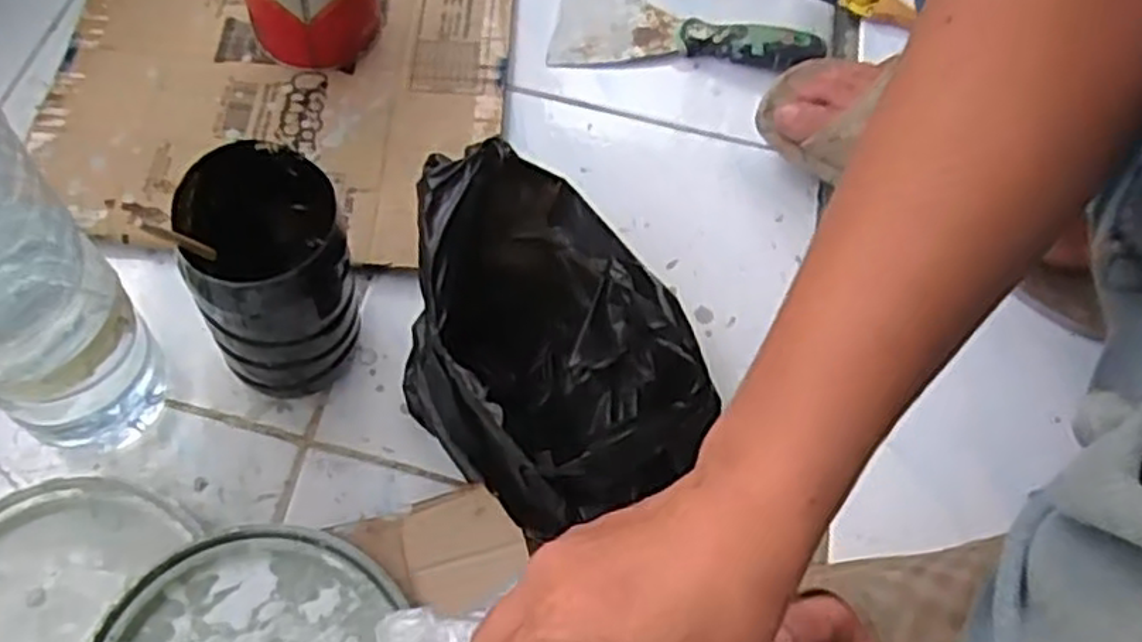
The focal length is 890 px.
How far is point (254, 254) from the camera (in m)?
0.452
